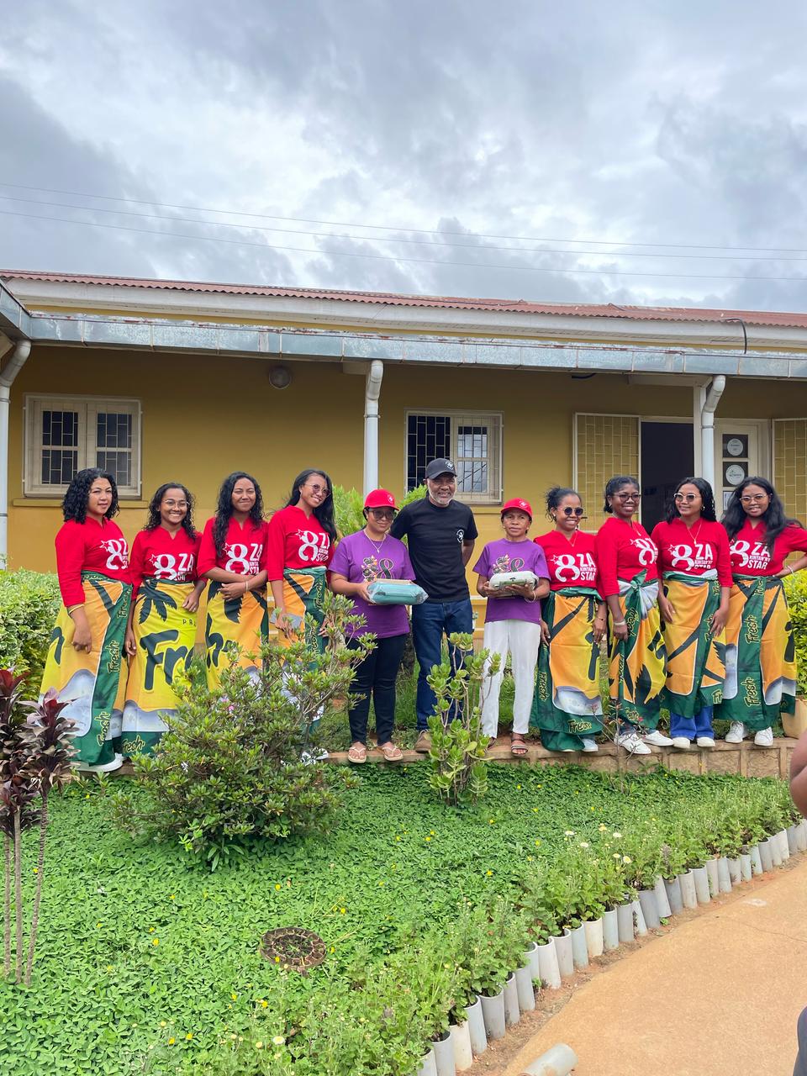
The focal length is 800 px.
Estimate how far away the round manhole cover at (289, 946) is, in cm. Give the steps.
Edges: (261, 940), (325, 956)
True span ≈ 23.8 cm
Apparent span = √((325 − 261)² + (956 − 940)²) = 66 px
Depth = focal length × true span / apparent span = 800 × 23.8 / 66 = 288.5 cm
